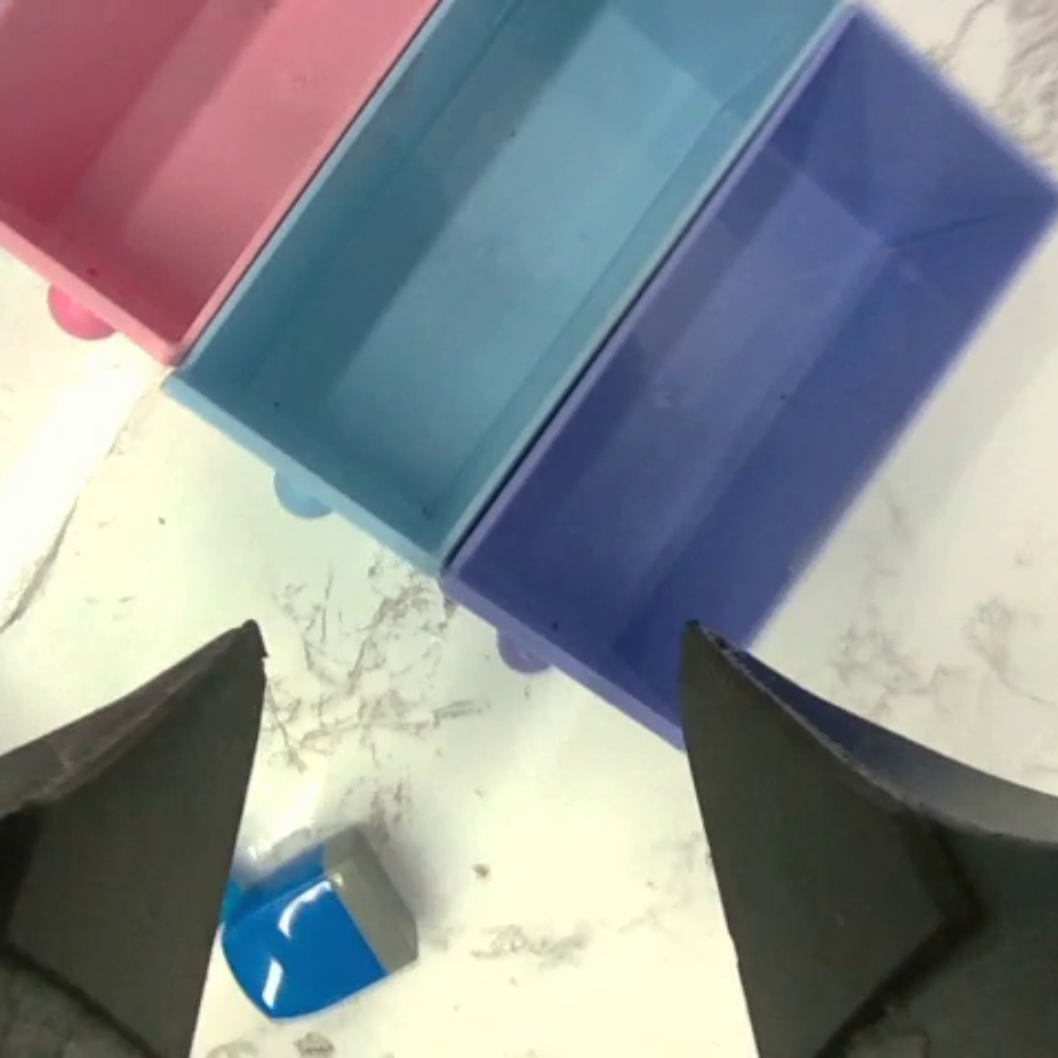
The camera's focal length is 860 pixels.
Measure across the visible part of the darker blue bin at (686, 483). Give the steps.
Physical size ≈ 16.6 cm
Edges: (555, 664), (963, 99)
Size in pixels = √((963 − 555)² + (664 − 99)²) = 697 px
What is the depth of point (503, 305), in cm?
26.6
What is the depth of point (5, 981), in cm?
6.8
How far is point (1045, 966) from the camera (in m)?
0.056
